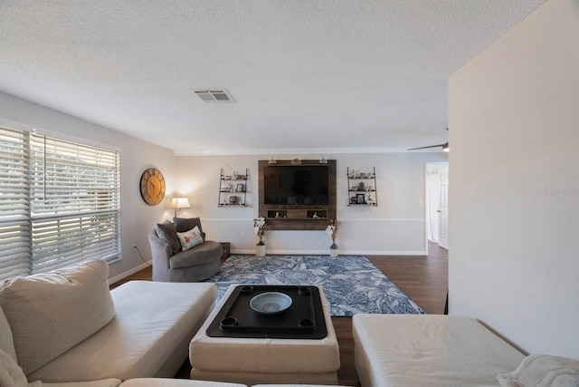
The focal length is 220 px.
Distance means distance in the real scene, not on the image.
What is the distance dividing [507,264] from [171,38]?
2.43 m

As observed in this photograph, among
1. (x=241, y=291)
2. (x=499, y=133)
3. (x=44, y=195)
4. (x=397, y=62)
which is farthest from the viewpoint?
(x=44, y=195)

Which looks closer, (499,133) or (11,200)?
(499,133)

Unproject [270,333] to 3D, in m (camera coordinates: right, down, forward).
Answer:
(-0.12, 0.88, 1.36)

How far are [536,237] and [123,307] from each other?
267cm

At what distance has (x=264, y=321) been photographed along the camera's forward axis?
58.4 inches

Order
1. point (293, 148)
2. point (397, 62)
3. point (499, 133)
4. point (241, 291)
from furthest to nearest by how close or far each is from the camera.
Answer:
point (293, 148) > point (241, 291) > point (397, 62) > point (499, 133)

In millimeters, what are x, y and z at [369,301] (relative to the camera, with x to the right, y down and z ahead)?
(994, 1337, 2684)

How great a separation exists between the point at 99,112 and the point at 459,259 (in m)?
3.97

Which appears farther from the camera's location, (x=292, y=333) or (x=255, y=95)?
(x=255, y=95)

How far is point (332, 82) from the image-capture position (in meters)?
1.86

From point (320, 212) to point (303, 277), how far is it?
1.70 meters

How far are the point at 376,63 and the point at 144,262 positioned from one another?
459 cm

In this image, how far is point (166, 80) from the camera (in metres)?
1.81

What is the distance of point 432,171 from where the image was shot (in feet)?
19.0

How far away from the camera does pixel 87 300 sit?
1.34m

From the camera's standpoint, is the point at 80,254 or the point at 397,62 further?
the point at 80,254

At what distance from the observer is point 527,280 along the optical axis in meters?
1.17

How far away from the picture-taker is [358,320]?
1534 millimetres

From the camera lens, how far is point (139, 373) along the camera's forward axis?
114cm

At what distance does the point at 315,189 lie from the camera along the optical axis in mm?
4676

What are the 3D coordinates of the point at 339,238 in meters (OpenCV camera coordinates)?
(1.10, 1.00, 4.75)

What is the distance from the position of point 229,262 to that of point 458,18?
4362mm
